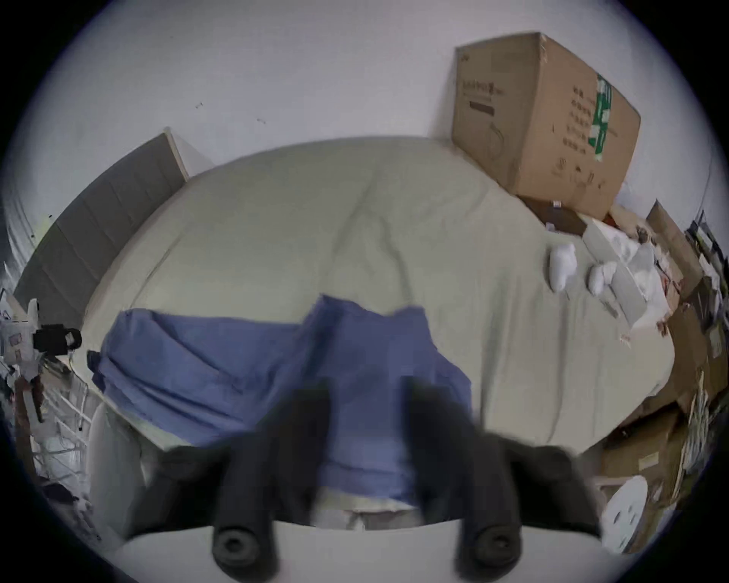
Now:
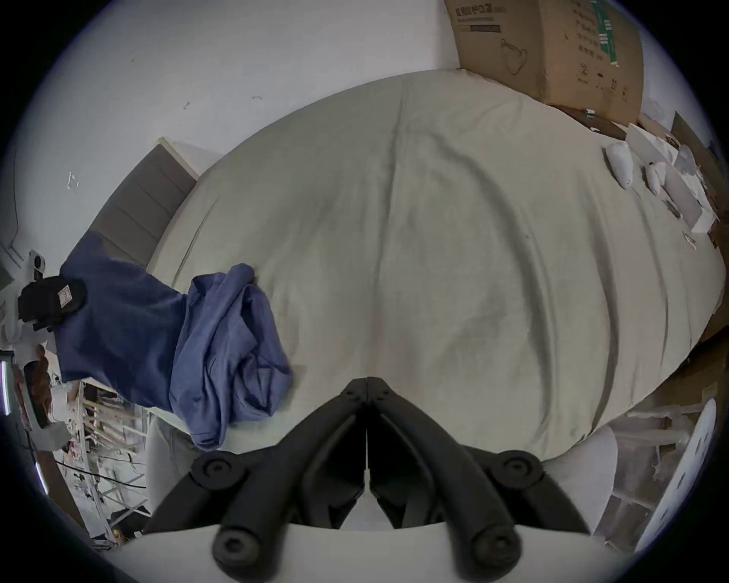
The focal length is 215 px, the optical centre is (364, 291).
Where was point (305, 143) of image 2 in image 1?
[278, 192]
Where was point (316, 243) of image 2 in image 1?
[244, 306]
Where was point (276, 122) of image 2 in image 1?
[272, 152]
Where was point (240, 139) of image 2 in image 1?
[236, 157]
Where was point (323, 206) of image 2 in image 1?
[261, 271]
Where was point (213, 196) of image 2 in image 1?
[190, 212]
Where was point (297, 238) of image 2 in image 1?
[231, 295]
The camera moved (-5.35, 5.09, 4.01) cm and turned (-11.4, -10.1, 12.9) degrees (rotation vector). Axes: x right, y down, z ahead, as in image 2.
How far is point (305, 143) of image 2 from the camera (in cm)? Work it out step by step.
In image 1: (278, 192)
Lens distortion: too large to triangulate
Depth ~ 41.4 cm
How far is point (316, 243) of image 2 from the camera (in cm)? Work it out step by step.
In image 1: (244, 306)
Lens distortion: too large to triangulate
Depth ~ 23.7 cm
